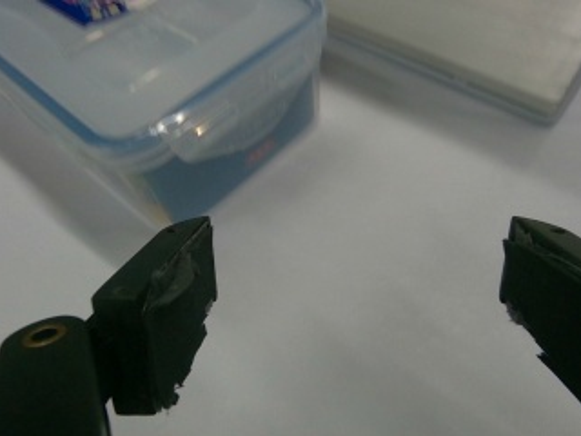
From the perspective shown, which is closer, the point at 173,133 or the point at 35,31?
the point at 173,133

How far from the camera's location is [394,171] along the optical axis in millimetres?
209

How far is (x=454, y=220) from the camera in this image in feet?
0.62

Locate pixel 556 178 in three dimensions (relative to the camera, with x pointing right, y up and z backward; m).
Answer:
(0.141, 0.021, -0.197)

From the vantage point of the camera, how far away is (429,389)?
151 millimetres

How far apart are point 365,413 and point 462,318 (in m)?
0.06

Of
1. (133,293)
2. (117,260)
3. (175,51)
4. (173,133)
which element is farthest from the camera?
(117,260)

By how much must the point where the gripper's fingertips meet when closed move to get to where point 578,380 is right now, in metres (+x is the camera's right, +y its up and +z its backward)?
(0.035, -0.024, 0.043)

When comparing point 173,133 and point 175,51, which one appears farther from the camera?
point 175,51

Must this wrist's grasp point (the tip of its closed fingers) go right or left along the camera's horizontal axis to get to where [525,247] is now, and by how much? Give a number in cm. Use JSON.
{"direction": "right", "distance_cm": 3.3}

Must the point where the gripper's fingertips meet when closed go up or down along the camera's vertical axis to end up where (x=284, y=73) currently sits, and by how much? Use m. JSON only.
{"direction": "up", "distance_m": 0.069}

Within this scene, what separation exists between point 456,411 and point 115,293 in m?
0.14

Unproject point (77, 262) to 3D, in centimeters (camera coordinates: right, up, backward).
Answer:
(-10.1, -2.1, -19.7)

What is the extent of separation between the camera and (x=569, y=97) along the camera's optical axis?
8.32 inches

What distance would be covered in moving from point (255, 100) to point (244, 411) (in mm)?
124

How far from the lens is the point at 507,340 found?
15.8 centimetres

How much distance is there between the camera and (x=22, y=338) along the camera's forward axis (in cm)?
6.6

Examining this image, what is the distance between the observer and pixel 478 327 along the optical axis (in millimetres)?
161

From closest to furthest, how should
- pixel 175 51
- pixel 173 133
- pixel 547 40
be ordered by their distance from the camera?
pixel 173 133
pixel 175 51
pixel 547 40

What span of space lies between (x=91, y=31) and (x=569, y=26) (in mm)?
281

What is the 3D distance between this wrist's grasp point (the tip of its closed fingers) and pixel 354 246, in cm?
7.8

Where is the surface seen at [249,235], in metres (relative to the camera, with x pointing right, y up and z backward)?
(-0.020, -0.008, -0.196)

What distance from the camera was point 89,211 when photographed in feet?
0.70

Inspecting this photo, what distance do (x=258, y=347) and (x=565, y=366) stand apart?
119mm

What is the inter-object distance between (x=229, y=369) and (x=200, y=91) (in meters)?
0.11

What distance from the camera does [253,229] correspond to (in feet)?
0.65

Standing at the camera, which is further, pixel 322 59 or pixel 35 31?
pixel 322 59
